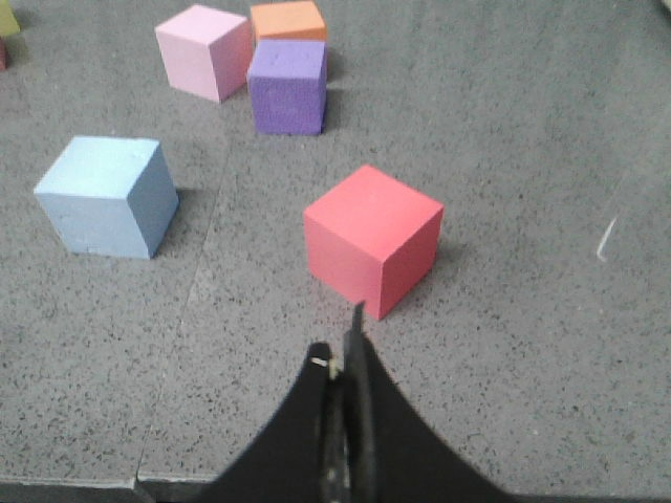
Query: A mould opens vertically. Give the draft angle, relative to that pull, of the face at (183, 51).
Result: 1 deg
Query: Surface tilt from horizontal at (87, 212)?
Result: 89 deg
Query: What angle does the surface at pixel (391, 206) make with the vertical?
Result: 89 deg
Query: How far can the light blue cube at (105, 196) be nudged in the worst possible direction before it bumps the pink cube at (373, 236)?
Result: 4.3 in
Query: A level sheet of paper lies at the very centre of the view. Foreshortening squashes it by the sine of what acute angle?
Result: 49 deg
